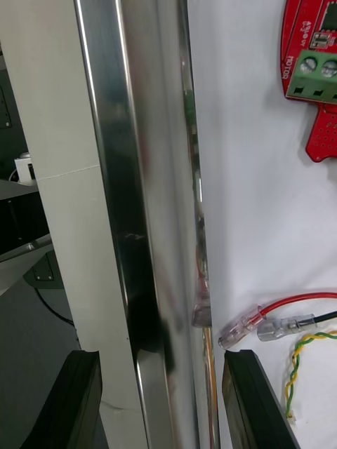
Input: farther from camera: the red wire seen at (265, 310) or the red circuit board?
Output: red wire
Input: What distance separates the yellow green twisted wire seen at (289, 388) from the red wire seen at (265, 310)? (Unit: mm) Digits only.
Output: 43
